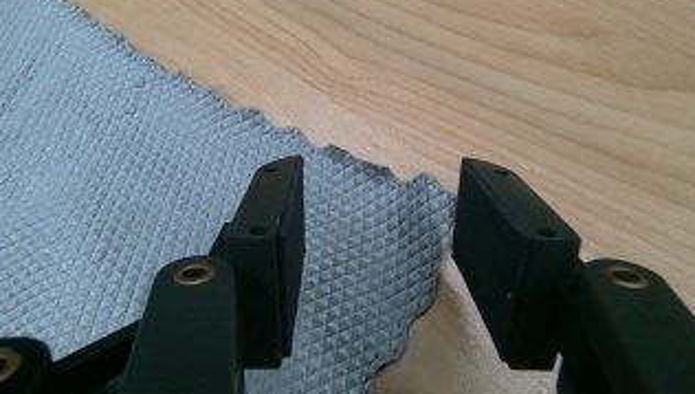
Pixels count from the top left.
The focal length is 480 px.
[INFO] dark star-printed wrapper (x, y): no dark star-printed wrapper visible
[INFO] cloth visible: true
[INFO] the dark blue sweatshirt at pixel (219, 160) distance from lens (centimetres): not in frame
